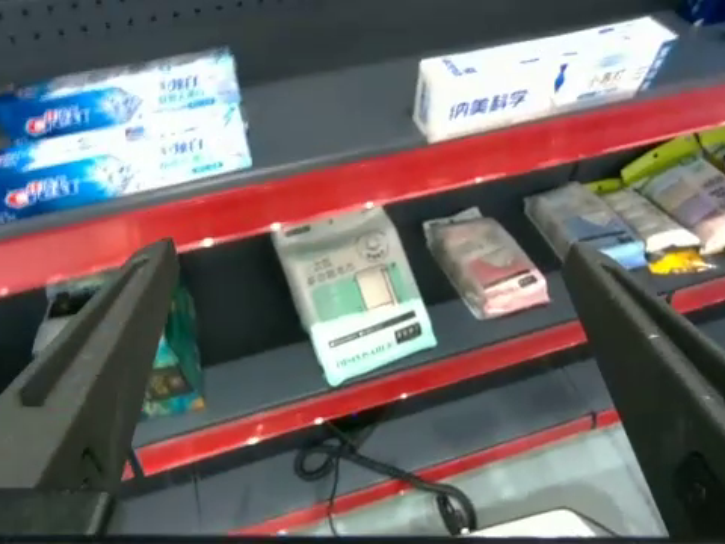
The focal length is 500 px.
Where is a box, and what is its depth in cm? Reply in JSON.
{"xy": [493, 88], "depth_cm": 38.5}
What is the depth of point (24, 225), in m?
0.36
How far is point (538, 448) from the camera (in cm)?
112.8
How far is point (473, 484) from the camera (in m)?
1.09
